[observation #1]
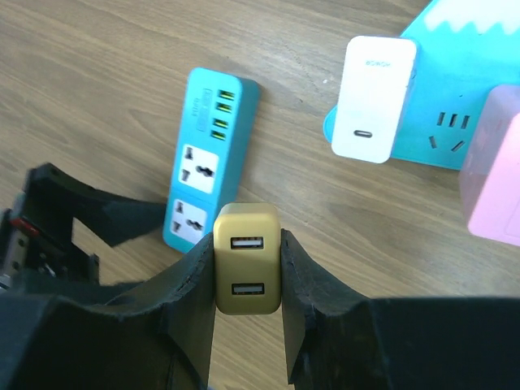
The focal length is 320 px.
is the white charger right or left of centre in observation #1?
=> Right
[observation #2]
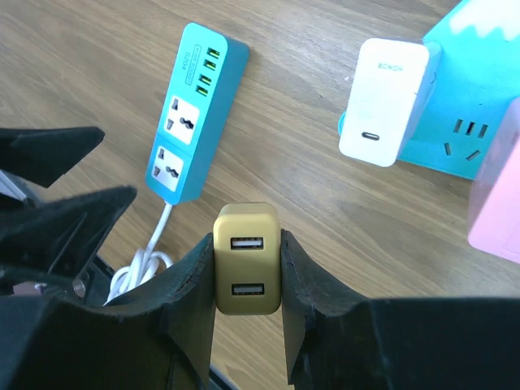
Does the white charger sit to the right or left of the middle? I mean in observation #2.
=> Right
